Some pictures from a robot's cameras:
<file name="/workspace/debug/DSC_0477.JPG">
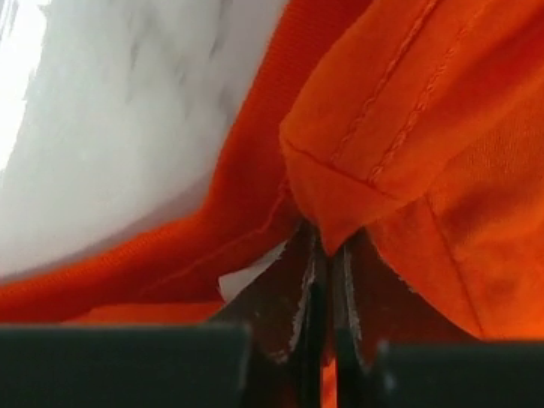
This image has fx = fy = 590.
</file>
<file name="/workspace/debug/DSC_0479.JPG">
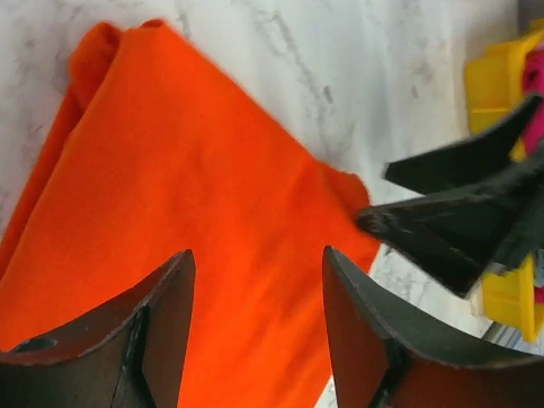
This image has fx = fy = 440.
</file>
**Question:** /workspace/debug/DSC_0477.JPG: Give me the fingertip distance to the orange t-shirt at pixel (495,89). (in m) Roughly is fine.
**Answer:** Close to 0.05 m.

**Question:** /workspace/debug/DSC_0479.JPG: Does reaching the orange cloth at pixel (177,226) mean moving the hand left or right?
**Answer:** I'm going with left.

